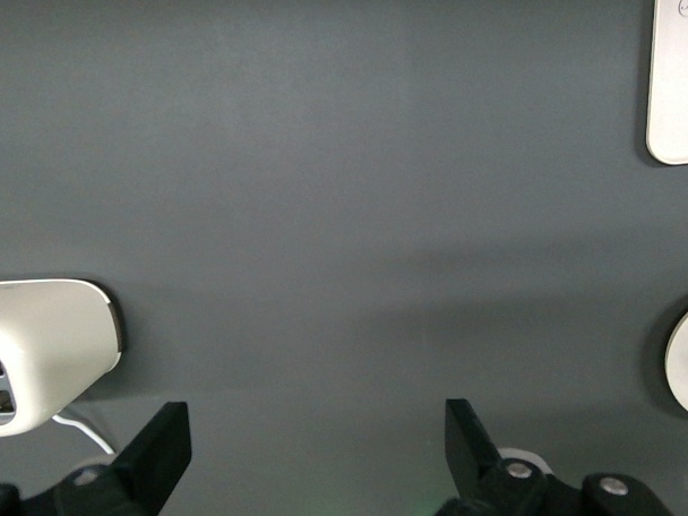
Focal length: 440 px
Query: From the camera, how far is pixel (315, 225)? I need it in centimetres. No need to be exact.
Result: approximately 55 cm
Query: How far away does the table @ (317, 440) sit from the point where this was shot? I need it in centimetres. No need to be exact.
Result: approximately 62 cm
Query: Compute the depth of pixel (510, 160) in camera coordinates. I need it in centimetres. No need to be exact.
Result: approximately 52 cm
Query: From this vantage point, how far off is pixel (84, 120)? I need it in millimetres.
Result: approximately 528 mm
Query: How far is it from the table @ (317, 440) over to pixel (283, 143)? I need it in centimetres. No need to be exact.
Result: approximately 41 cm
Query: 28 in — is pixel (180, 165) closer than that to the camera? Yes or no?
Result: yes
